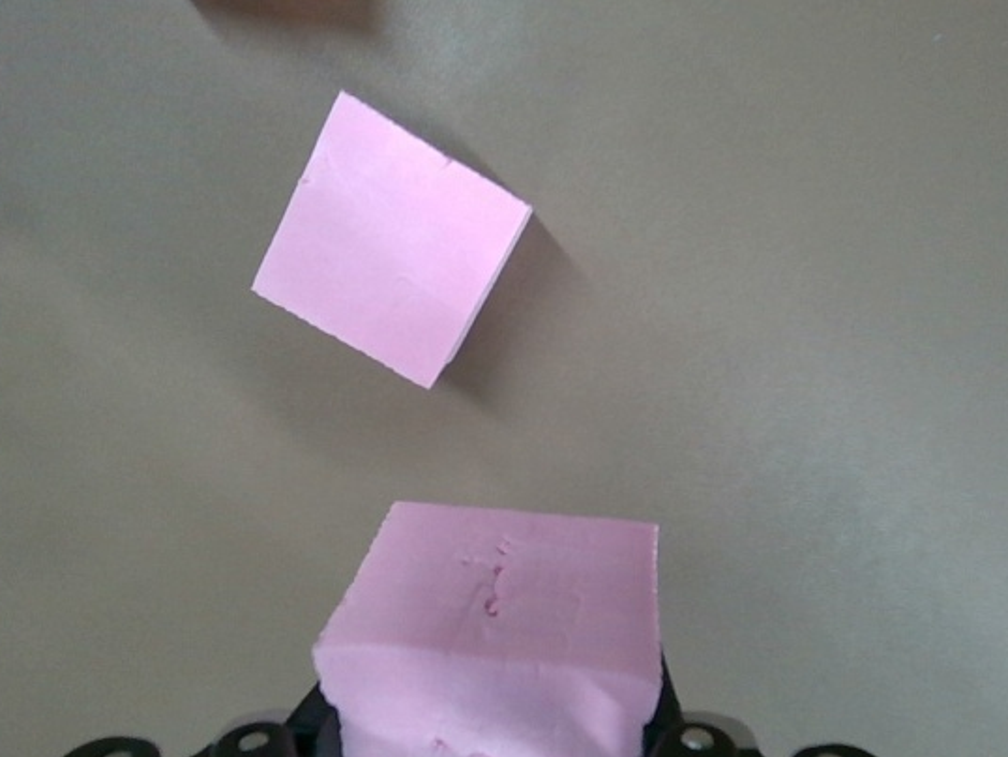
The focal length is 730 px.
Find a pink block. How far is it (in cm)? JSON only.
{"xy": [394, 240], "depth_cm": 20.7}
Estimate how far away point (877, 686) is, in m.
0.316
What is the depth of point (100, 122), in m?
0.255
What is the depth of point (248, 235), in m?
0.265
